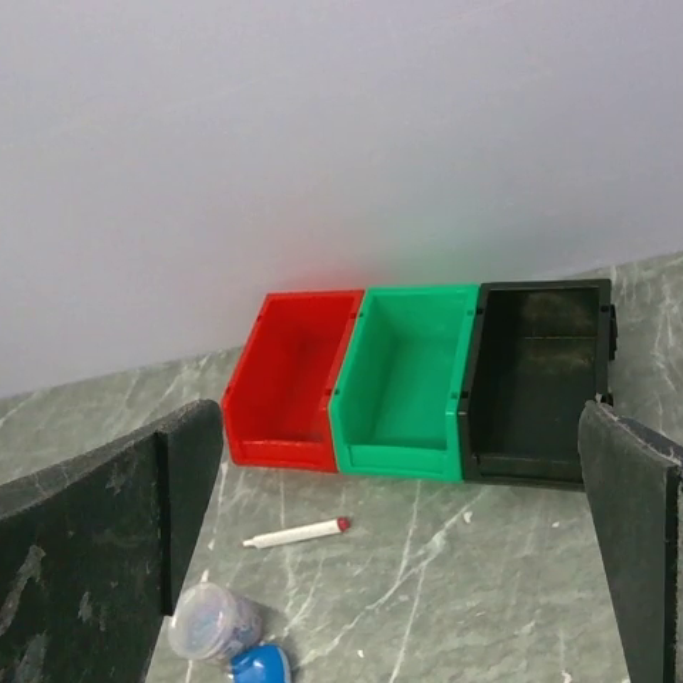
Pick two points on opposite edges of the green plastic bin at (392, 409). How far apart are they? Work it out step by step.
True span ≈ 18.1 cm
Edges: (391, 474), (409, 288)
Apparent span = √((409 - 391)² + (474 - 288)²) = 187 px
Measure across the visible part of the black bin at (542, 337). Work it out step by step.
True span ≈ 18.7 cm
Edges: (529, 483), (543, 282)
Apparent span = √((543 - 529)² + (483 - 282)²) = 201 px
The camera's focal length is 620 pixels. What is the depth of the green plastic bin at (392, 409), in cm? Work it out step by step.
Distance = focal length × true span / apparent span = 620 × 18.1 / 187 = 60.0 cm
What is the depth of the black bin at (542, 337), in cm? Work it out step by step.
Distance = focal length × true span / apparent span = 620 × 18.7 / 201 = 57.7 cm
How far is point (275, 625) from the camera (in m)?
0.538
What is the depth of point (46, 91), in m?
0.503
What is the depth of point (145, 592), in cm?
11.0
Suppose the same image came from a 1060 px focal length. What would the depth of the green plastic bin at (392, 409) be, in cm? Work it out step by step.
Distance = focal length × true span / apparent span = 1060 × 18.1 / 187 = 102.6 cm
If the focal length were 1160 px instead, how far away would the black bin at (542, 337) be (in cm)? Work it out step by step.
Distance = focal length × true span / apparent span = 1160 × 18.7 / 201 = 107.9 cm
